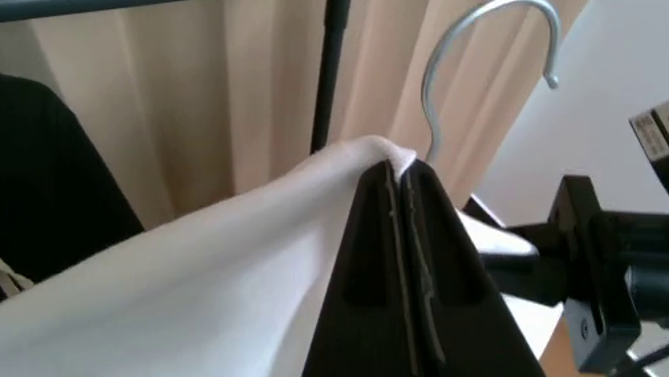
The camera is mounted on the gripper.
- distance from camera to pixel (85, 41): 0.512 meters.
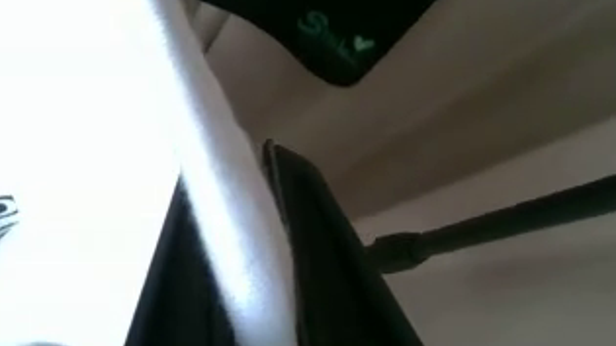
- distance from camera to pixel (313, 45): 0.751 meters.
